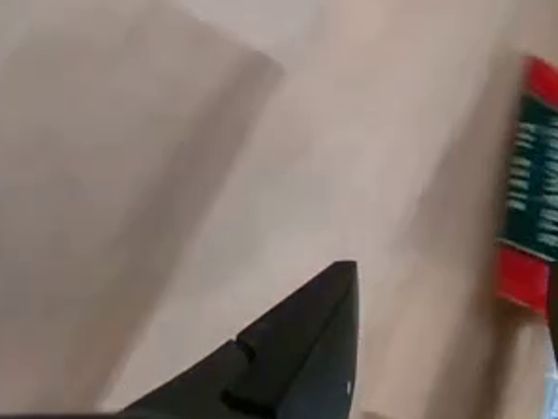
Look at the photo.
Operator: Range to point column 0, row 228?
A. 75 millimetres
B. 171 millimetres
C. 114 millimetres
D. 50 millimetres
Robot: C
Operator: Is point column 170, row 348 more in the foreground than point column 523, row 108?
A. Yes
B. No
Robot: A
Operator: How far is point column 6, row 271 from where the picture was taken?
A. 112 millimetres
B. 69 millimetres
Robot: A
